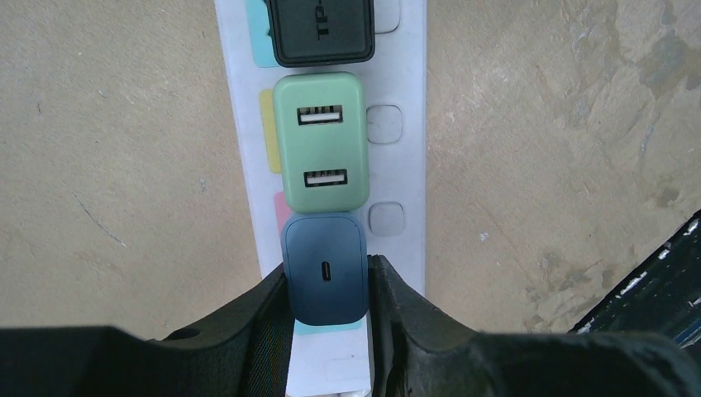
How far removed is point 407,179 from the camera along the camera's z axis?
0.159m

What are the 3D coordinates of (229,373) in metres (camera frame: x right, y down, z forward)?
(-0.020, 0.027, 0.055)

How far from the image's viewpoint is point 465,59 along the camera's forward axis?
16.7 cm

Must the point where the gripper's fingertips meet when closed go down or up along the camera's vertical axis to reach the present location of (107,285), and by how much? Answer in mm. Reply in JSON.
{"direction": "down", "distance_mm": 22}

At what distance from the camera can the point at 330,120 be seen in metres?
0.111

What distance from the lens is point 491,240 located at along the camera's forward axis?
0.203 m

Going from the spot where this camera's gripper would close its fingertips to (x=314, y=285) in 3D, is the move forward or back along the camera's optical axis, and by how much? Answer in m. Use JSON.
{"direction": "back", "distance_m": 0.021}

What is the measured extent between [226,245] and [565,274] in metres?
0.200

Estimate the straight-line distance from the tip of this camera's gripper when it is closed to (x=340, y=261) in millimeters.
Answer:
23

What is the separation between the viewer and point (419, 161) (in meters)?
0.155

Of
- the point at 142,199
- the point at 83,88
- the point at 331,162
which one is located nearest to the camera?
the point at 331,162

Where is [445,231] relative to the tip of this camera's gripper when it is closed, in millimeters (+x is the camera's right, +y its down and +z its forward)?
(58, -8, 50)

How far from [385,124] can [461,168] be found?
0.190ft

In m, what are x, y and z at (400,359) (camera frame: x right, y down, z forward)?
(0.011, 0.039, 0.088)

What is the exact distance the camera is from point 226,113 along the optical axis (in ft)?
0.548

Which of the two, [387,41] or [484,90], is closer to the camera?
[387,41]

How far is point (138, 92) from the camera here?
0.161 meters

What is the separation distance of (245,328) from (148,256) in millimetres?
142

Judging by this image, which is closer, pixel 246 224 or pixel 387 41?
pixel 387 41

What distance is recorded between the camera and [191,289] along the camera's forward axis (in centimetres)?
19.9

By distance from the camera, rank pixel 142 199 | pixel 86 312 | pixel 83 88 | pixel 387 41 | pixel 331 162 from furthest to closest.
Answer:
pixel 86 312
pixel 142 199
pixel 83 88
pixel 387 41
pixel 331 162

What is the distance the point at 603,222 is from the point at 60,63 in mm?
288

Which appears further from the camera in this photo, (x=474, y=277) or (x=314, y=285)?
(x=474, y=277)

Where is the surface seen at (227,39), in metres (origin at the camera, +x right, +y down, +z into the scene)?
(-0.050, -0.064, 0.138)

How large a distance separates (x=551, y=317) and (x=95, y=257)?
27.1cm

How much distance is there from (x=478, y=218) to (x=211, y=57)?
157mm

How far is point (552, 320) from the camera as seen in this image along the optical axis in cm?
22.7
